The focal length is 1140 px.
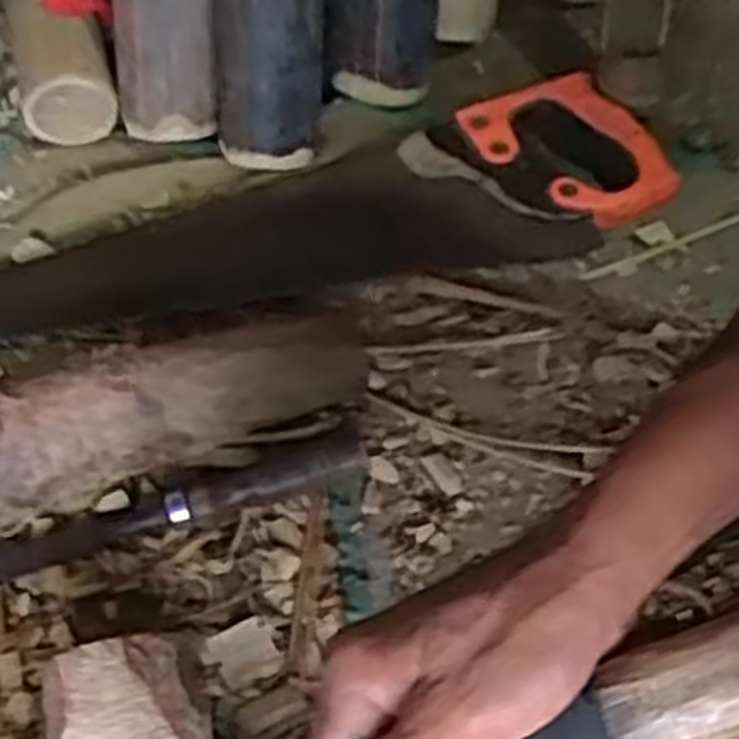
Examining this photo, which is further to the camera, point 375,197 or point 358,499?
point 375,197

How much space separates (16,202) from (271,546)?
0.942 feet

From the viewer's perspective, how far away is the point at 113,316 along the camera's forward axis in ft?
2.214

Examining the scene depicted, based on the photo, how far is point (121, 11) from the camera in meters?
0.679

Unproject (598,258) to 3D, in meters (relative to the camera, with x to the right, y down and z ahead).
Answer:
(0.142, -0.068, 0.708)

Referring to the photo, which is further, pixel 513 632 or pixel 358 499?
pixel 358 499

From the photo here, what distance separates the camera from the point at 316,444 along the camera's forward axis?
0.613 metres

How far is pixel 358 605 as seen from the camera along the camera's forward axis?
0.578m

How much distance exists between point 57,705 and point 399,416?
0.249 metres

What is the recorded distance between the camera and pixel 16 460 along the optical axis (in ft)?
1.830

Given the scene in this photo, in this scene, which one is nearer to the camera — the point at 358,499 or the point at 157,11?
the point at 358,499

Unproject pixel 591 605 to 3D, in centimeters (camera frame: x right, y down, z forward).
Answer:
(7.3, 7.7, 36.7)

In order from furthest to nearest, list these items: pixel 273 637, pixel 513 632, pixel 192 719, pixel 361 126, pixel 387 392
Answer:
pixel 361 126
pixel 387 392
pixel 273 637
pixel 192 719
pixel 513 632

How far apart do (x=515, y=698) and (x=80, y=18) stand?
22.04 inches

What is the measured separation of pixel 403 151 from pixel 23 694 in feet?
1.281

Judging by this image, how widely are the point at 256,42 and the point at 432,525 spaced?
29.8cm

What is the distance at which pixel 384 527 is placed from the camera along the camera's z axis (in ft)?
1.990

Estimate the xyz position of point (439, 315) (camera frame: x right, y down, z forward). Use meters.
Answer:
(0.042, -0.032, 0.686)

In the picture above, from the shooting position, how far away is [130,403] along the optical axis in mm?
572

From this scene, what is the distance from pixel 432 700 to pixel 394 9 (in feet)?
1.595

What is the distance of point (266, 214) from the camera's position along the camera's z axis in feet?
2.263

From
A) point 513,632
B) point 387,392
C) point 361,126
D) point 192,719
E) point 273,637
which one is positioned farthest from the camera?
point 361,126

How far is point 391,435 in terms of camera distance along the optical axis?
639 millimetres
